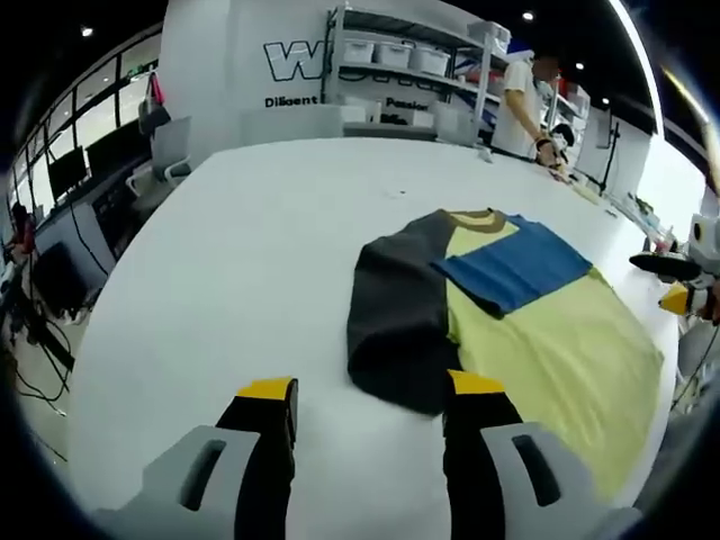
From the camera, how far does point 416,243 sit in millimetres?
264

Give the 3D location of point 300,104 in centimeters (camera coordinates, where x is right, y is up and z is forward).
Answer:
(-64.9, 166.0, 191.3)

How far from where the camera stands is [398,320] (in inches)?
6.63

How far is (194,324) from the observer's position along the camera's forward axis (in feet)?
0.541

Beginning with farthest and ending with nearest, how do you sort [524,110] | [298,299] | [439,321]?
[524,110] > [298,299] > [439,321]

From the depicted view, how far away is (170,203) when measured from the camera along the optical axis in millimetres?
357

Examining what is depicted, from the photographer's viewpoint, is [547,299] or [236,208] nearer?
[547,299]

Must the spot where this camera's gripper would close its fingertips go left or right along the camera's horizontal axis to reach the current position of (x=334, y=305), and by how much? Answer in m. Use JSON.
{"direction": "left", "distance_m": 0.023}

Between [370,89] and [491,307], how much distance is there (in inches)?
105.56

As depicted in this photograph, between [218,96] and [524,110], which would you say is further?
[218,96]

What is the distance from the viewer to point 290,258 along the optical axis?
0.795ft

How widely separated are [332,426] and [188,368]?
118mm

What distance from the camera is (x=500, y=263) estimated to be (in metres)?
0.253

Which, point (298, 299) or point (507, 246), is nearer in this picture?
point (298, 299)

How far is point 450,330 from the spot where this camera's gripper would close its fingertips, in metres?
0.081

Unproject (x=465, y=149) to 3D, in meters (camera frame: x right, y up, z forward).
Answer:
(0.470, 0.568, 0.953)

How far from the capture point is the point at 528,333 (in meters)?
0.176

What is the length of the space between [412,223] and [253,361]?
248mm

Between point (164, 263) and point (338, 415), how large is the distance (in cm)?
26.9

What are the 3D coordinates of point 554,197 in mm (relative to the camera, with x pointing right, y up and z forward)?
(626, 239, 581)

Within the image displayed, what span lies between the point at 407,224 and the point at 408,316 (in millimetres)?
169

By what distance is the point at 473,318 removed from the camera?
0.187 metres

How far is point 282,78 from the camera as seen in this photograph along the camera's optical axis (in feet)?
5.461

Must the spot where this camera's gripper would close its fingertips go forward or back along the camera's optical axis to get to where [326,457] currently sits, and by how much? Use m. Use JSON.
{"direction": "back", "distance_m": 0.019}

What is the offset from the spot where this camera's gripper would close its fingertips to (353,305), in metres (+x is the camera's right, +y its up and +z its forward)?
(-0.007, 0.022, 0.063)

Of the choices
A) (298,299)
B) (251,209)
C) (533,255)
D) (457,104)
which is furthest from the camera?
(457,104)

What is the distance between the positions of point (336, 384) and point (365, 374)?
0.066ft
